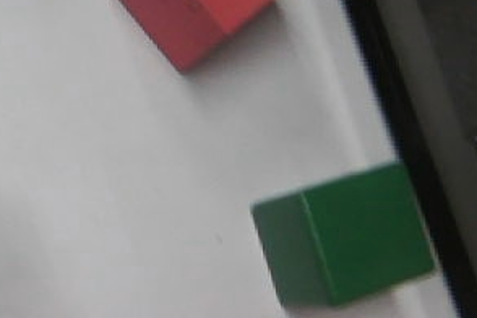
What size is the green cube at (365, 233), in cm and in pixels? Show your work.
True size ≈ 6.5 cm
Endpoints: (269, 263), (419, 217)
Apparent size = √((419 − 269)² + (263 − 217)²) = 157 px
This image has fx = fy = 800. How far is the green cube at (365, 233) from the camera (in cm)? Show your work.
Depth = focal length × true size ÷ apparent size = 800 × 6.5 ÷ 157 = 33.1 cm
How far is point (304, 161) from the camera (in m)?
0.368
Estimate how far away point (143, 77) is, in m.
0.354
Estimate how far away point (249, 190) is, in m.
0.360
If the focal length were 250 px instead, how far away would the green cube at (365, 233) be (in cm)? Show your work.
Depth = focal length × true size ÷ apparent size = 250 × 6.5 ÷ 157 = 10.4 cm
